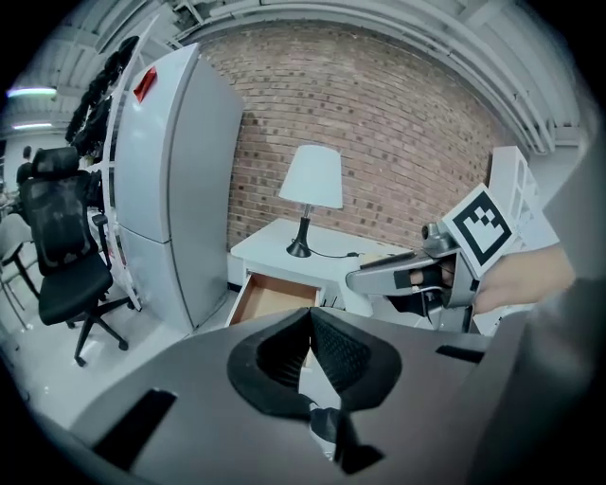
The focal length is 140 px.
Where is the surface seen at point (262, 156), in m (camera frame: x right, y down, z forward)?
(-0.296, -0.585, 0.893)

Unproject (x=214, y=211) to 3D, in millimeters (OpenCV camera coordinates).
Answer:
(-576, -184, 812)

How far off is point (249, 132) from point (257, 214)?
1.997ft

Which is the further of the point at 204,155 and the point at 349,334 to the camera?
the point at 204,155

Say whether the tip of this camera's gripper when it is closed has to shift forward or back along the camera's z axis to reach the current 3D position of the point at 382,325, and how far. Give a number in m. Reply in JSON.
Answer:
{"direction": "back", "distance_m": 0.037}

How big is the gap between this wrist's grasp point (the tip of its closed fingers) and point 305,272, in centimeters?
34.3

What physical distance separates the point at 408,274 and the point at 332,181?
0.350m

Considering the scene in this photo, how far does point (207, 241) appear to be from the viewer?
81.0 cm

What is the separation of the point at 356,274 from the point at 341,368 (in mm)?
118

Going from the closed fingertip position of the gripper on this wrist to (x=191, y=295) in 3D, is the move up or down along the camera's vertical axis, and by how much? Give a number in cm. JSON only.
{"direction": "down", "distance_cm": 27.9}

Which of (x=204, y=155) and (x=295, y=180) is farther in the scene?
(x=204, y=155)

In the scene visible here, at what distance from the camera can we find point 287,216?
1.023 metres

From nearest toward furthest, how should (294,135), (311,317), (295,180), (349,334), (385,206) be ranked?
(349,334) < (311,317) < (295,180) < (294,135) < (385,206)

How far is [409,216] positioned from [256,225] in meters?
1.181

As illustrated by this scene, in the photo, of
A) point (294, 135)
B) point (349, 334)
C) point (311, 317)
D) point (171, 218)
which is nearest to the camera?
point (349, 334)

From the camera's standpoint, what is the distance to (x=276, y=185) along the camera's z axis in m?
0.954

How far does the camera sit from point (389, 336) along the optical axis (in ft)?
0.199

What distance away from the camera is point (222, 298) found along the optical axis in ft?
3.568

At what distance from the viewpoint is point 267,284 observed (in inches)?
24.34

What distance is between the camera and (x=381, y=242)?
999 millimetres

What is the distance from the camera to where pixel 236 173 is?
940 mm

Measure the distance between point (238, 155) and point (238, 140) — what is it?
115mm

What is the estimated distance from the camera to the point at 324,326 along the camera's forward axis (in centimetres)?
8.6

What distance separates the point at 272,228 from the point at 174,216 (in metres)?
0.483

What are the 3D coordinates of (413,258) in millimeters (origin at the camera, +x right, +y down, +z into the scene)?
(124, 20, 142)

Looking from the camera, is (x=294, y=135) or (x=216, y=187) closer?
(x=216, y=187)

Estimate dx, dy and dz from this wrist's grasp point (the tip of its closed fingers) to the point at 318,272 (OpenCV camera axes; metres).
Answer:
(0.036, 0.051, 0.354)
